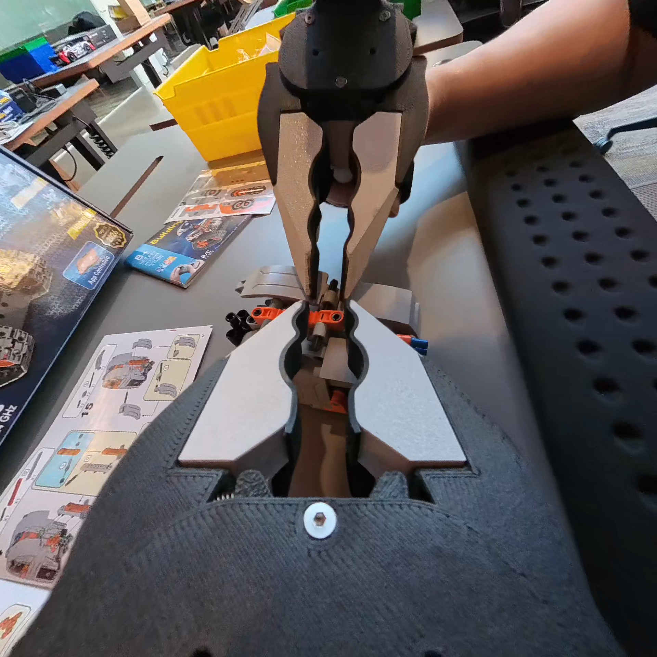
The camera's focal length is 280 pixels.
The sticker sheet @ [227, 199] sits 375mm from the camera.
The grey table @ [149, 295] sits 304mm from the camera.
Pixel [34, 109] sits 1532mm from the camera.
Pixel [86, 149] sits 1871mm from the camera.
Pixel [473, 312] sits 198mm from the camera.
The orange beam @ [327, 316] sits 148mm from the camera.
